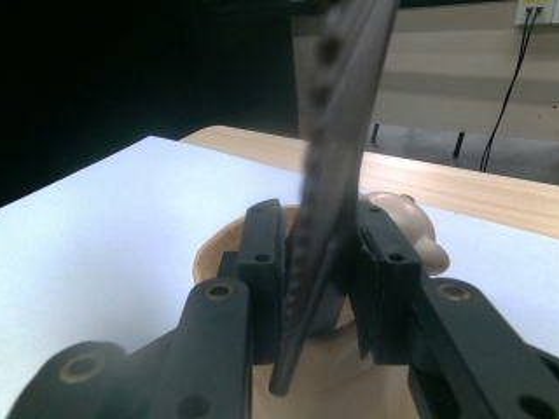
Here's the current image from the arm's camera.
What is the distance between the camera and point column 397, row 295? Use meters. Estimated at 0.08 meters.
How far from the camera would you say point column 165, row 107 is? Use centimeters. That's 143 centimeters.
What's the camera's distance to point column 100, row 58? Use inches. The depth is 48 inches.
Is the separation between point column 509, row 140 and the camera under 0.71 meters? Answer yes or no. No.
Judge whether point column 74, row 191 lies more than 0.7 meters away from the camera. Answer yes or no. No.
